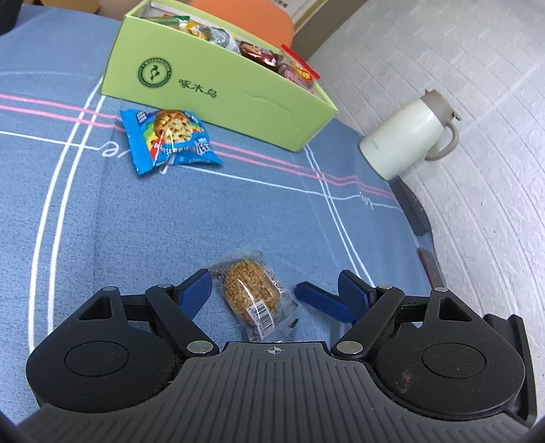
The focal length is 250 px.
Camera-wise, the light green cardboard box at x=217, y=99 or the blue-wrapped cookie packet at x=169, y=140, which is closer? The blue-wrapped cookie packet sits closer.
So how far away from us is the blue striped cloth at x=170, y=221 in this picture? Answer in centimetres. Around 18.3 cm.
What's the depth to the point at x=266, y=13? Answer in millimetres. 584 mm from the camera.
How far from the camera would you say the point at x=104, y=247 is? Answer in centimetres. That's 13.8 cm.
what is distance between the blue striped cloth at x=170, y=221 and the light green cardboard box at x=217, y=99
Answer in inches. It's about 6.0 in.
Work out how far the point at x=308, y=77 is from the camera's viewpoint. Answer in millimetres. 331 mm or so.
